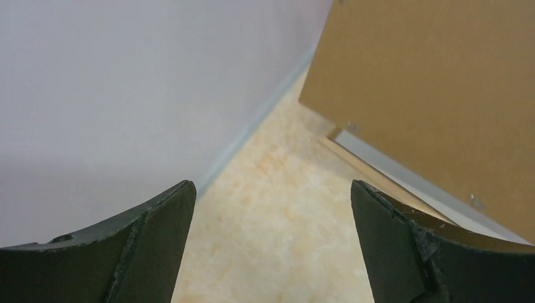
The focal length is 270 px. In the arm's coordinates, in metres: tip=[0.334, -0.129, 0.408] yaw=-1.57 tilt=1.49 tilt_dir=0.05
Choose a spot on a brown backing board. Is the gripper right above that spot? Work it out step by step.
Brown backing board: at (422, 71)
Going straight down, the gripper lands at: (386, 287)
Error right in the picture ≈ 0.125 m
Error up in the picture ≈ 0.211 m
Picture right, in the arm's axes = (cos(yaw), sin(yaw)) = (cos(-1.57), sin(-1.57)) = (0.001, -1.000)
Picture up, in the arm's axes = (-sin(yaw), cos(yaw)) = (1.000, 0.001)
Move = error right × picture right + error up × picture up = 0.125 × (0.001, -1.000) + 0.211 × (1.000, 0.001) = (0.211, -0.125) m
New position = tip + move = (0.334, -0.129) + (0.211, -0.125) = (0.545, -0.254) m
Length of the move = √(0.211² + (-0.125)²) = 0.245 m
Lined up (within 0.02 m)? 0.245 ≥ 0.02, so no
